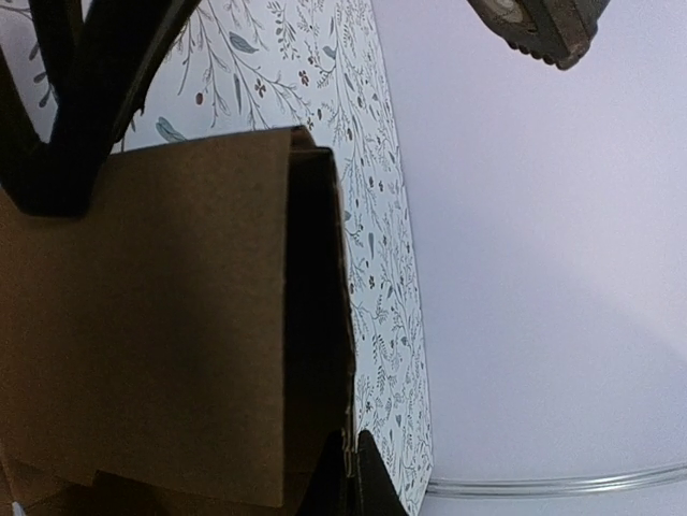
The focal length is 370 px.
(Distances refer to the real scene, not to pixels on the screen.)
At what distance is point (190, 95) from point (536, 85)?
1.822 ft

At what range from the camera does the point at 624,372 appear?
529mm

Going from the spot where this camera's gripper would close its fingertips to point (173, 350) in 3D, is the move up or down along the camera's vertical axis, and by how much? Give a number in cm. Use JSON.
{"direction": "up", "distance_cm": 3.5}

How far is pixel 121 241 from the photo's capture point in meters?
0.062

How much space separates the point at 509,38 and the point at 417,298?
0.569 m

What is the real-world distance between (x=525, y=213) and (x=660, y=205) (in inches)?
10.19

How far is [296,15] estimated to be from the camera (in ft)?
0.995

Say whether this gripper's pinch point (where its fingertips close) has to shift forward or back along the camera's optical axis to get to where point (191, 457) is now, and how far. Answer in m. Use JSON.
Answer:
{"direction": "back", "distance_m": 0.036}

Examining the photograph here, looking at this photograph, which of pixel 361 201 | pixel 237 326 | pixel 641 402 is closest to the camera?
pixel 237 326

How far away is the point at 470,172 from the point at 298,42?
38.1cm

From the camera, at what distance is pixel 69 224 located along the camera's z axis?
2.44 inches

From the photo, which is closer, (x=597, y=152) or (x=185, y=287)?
(x=185, y=287)

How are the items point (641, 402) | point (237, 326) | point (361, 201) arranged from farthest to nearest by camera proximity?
point (641, 402) > point (361, 201) > point (237, 326)

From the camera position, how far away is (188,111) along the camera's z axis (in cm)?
18.1

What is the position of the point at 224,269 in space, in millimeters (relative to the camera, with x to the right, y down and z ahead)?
(-21, 2, 63)

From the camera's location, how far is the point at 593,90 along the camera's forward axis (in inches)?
18.58

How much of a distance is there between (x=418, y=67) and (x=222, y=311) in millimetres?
632

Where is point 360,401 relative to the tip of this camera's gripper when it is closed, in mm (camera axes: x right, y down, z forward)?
(15, 101, 274)

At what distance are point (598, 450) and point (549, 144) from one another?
627mm

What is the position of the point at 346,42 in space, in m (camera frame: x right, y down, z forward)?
(0.002, -0.276, 0.421)

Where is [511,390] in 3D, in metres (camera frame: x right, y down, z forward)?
(0.319, 0.258, 0.621)

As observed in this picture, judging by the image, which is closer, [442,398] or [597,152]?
[597,152]

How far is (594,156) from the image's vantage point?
19.52 inches

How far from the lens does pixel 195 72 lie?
0.607ft

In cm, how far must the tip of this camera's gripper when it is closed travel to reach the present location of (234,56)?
23.9

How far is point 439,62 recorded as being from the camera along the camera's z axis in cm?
56.0
